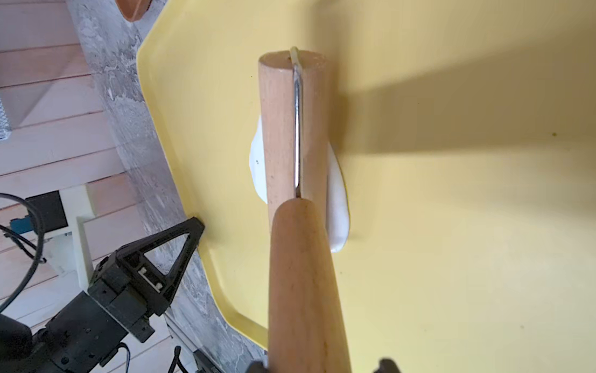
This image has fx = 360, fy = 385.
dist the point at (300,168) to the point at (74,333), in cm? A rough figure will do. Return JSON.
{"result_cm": 29}
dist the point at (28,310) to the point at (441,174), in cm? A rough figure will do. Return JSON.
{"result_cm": 81}
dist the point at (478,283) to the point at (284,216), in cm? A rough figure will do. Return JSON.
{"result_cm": 8}
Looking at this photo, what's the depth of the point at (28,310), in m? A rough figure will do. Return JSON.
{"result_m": 0.71}
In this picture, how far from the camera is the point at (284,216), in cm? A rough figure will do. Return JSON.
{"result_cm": 13}
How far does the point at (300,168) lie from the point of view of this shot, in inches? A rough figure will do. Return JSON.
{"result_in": 6}
